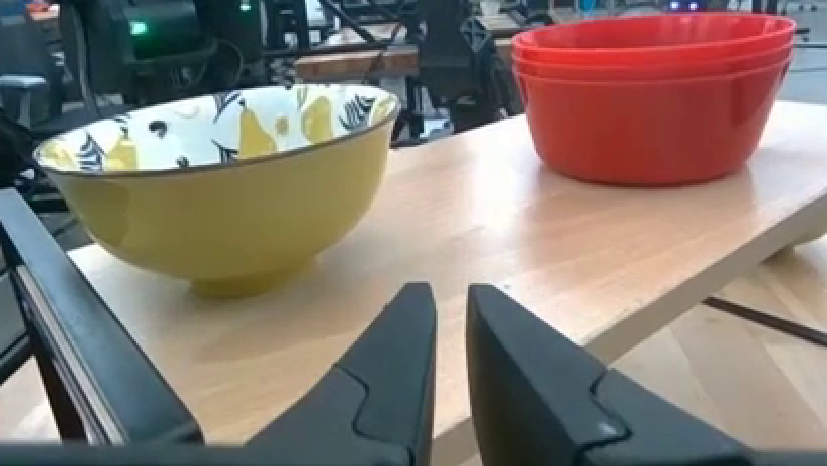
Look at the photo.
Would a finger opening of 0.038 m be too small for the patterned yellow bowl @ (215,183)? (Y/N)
Y
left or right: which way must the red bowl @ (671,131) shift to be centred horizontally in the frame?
left
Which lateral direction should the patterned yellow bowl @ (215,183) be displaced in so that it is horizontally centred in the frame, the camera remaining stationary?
right
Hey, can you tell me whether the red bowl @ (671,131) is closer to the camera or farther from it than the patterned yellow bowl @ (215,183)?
farther
